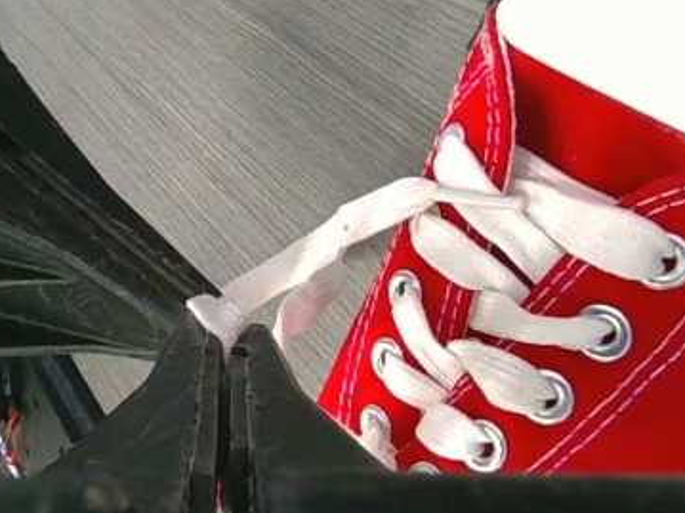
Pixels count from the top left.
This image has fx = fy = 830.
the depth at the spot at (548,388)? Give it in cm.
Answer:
approx. 15.5 cm
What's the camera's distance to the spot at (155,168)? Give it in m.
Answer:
approx. 0.350 m
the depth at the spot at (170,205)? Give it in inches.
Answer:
approx. 13.5 in
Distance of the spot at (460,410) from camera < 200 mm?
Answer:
yes
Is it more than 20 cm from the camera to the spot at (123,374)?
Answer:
yes
